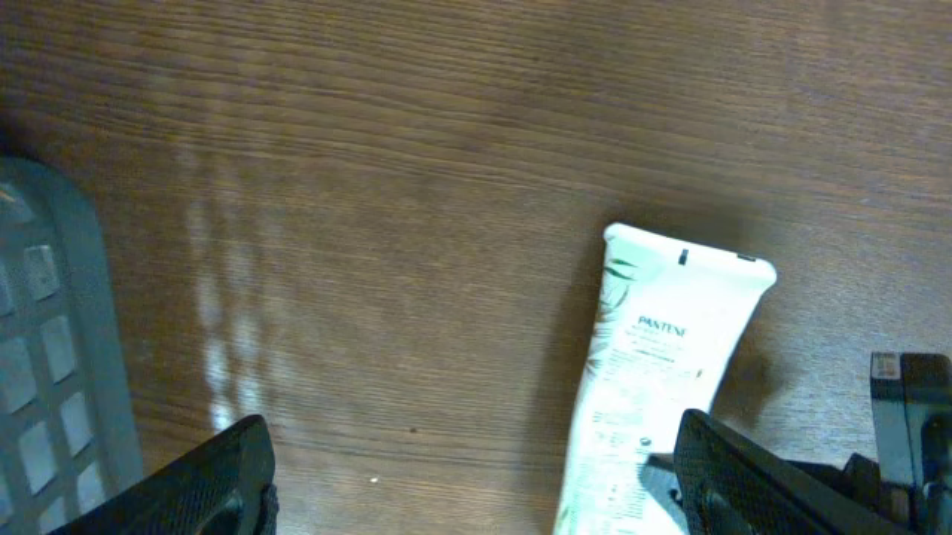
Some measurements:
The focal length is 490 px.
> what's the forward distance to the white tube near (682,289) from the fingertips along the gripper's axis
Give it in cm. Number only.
12.1
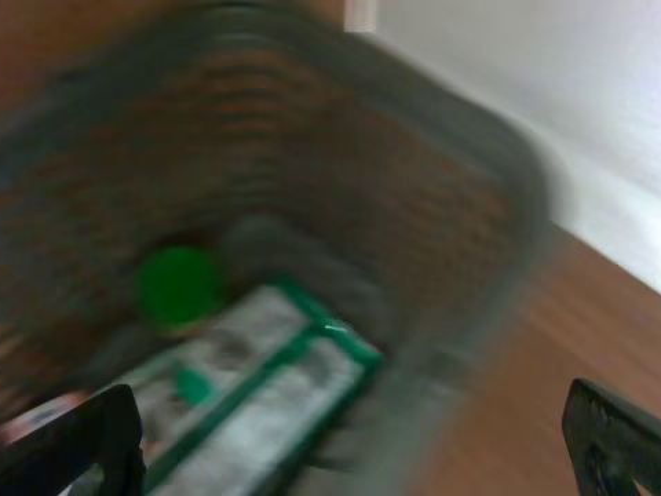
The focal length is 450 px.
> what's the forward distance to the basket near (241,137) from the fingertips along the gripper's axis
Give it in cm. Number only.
32.6
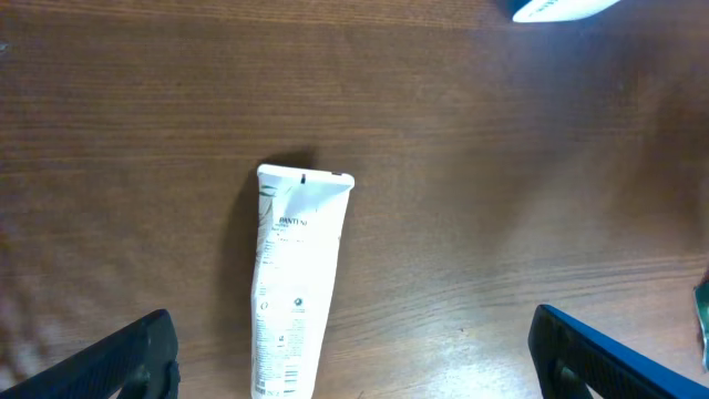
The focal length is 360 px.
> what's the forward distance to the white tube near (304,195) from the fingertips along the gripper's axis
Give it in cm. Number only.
17.2
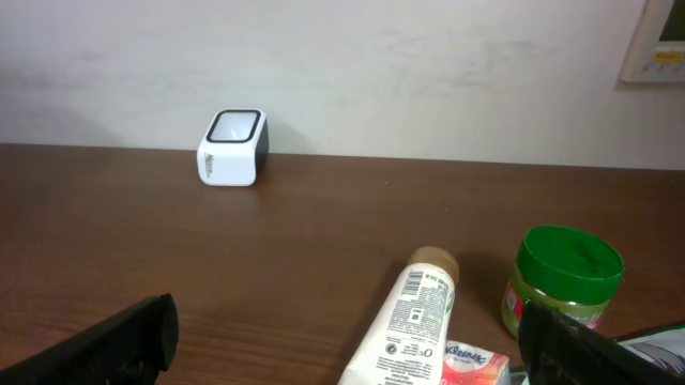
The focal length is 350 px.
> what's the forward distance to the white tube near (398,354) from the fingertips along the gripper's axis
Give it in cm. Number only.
9.7
